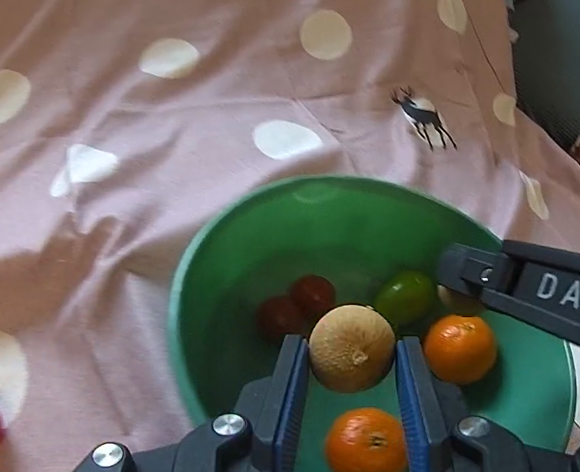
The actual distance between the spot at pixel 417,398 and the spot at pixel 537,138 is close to 581 mm.
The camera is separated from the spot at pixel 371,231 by 262 mm.
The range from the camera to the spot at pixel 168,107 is 386 mm.
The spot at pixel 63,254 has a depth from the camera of 226 mm.
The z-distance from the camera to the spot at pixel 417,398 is 84 mm.
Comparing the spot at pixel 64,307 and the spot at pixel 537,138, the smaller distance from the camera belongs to the spot at pixel 64,307.
